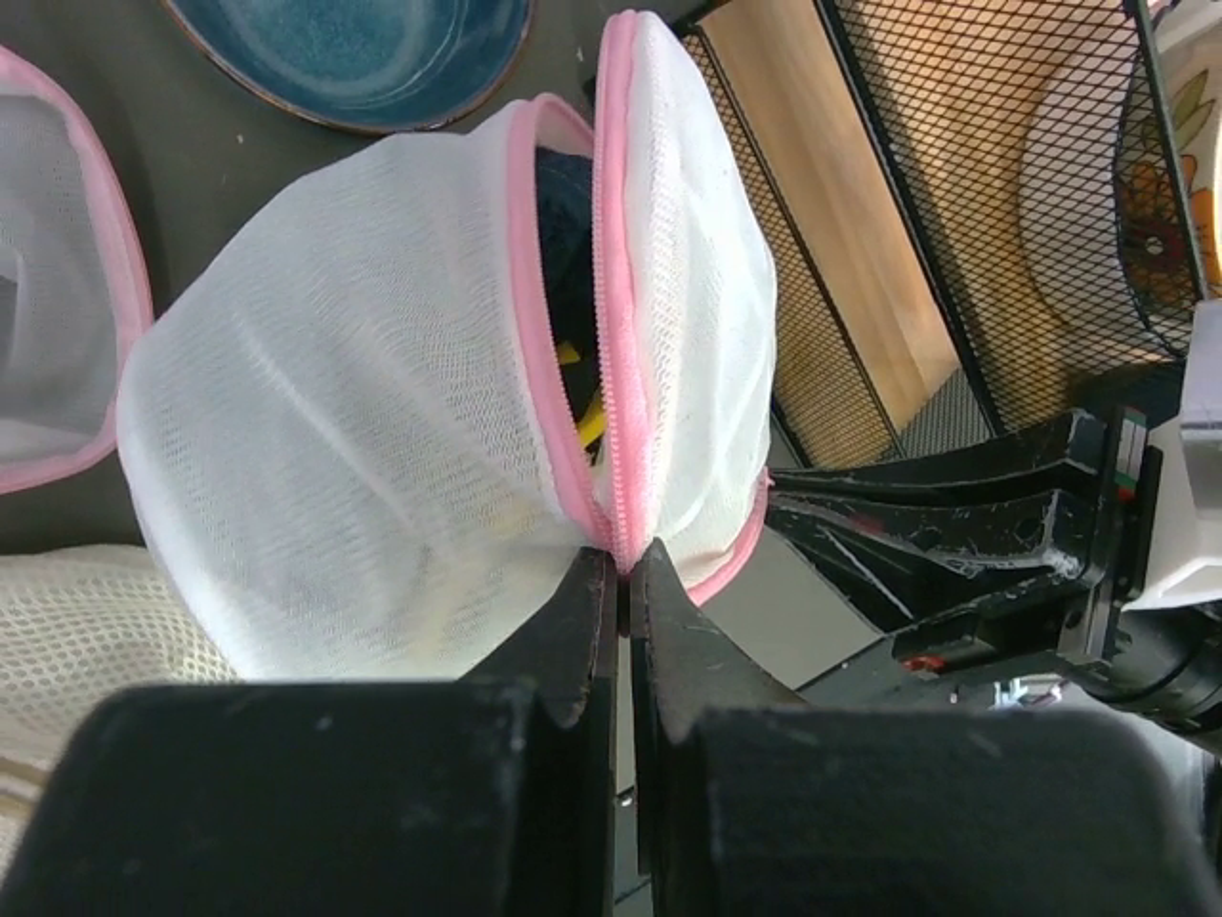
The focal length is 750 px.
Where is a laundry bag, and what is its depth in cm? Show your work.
Pixel: (73, 285)
Opposite edges: (75, 106), (75, 470)
Size in pixels = 470 − 106 = 364 px
True size ≈ 12.5 cm
Depth = focal length × true size / size in pixels = 750 × 12.5 / 364 = 25.8 cm
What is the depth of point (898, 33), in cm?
25.7
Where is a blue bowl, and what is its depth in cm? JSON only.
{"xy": [354, 65], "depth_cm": 31.4}
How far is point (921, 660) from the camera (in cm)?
26.3
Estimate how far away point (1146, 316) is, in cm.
27.6
